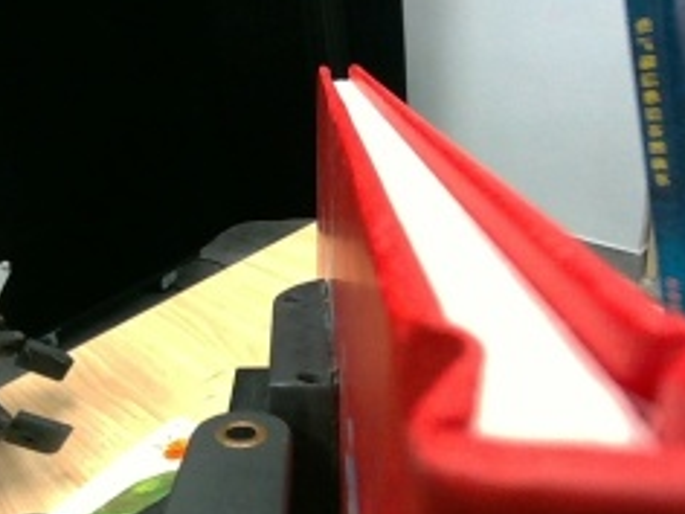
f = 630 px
Q: In this picture, how far from the camera is the point at (529, 13)? I need it in meters. Number only.
A: 1.55
Q: Could you estimate how far the point at (82, 143) is from the camera? I need it in meters. Number only.
A: 1.43
Q: Tell me how far into the scene the point at (581, 111) sits, measured from the camera. I need it in meters. Number only.
A: 1.57
Q: Estimate the distance between the camera and the point at (15, 477). I need it in meters. Number only.
A: 0.43
